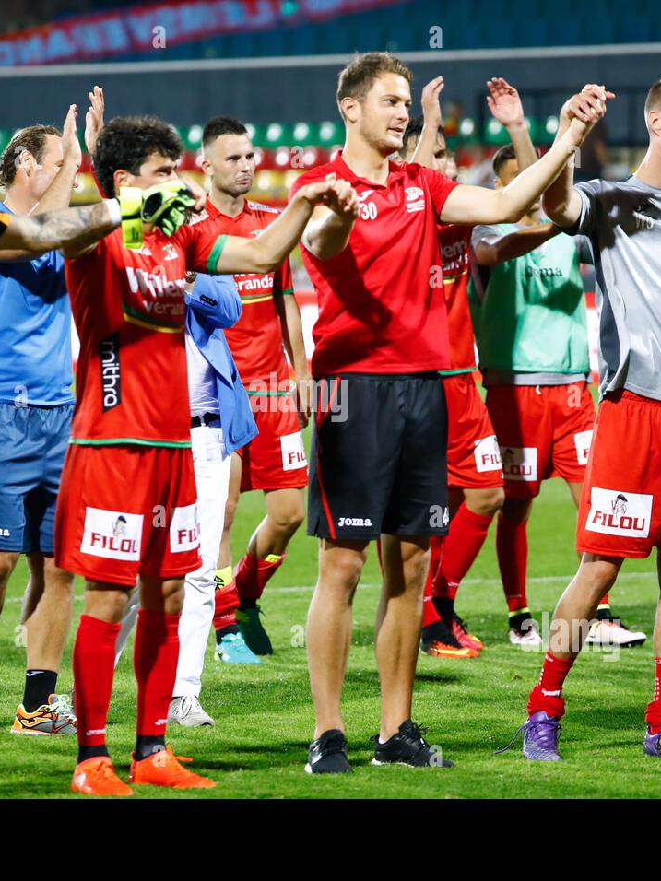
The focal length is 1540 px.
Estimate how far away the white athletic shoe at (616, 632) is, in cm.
818.8
